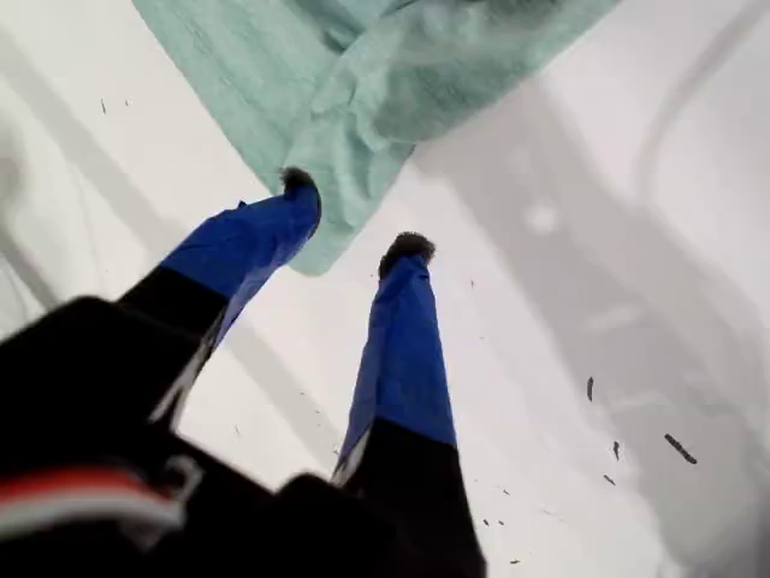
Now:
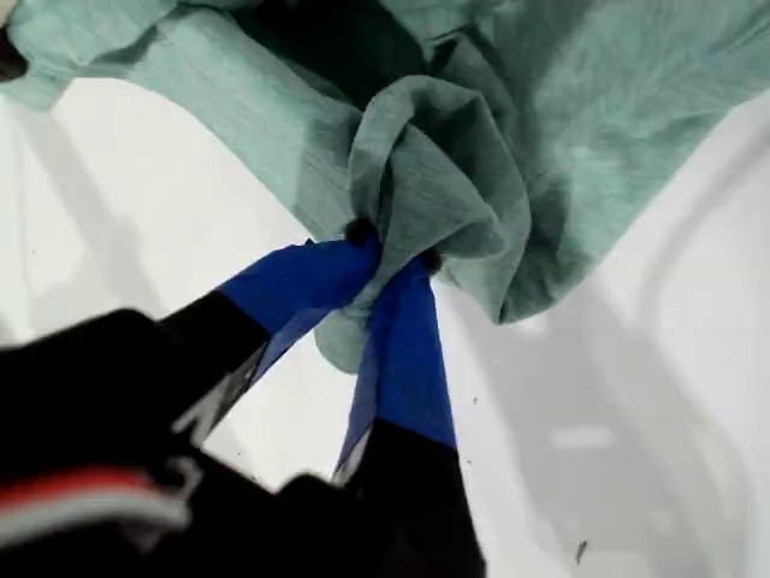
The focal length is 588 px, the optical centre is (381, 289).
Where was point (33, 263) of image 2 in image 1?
[108, 280]
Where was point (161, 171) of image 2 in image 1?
[194, 159]
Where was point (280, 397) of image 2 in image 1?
[326, 336]
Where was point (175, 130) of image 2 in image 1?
[197, 119]
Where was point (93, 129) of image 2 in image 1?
[136, 141]
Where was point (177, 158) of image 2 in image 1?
[204, 142]
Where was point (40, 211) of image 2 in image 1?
[107, 230]
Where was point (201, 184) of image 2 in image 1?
[226, 159]
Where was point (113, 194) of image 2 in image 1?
[161, 193]
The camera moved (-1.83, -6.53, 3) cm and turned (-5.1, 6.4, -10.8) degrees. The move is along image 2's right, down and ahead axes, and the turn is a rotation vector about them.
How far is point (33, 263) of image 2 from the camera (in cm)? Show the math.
Match in image 1: (108, 280)
Lens distortion: small
Corrected for the turn = (108, 280) rotated by (5.1, -6.4, 10.8) degrees = (33, 164)
Parallax in y = 164 − 263 = -99 px
Pixels from centre = 164 − 289 = -125 px
Depth = (focal length × move down − pixels from centre × move ahead) / parallax = (588 × (-6.53) − (-125) × 3) / (-99) = (-3839.64 − (-375)) / (-99) = -3464.64 / (-99) = 35.0 cm
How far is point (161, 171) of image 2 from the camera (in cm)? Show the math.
Match in image 1: (194, 159)
Lens distortion: small
Corrected for the turn = (194, 159) rotated by (5.1, -6.4, 10.8) degrees = (148, 55)
Parallax in y = 55 − 171 = -116 px
Pixels from centre = 55 − 289 = -234 px
Depth = (focal length × move down − pixels from centre × move ahead) / parallax = (588 × (-6.53) − (-234) × 3) / (-116) = (-3839.64 − (-702)) / (-116) = -3137.64 / (-116) = 27.0 cm
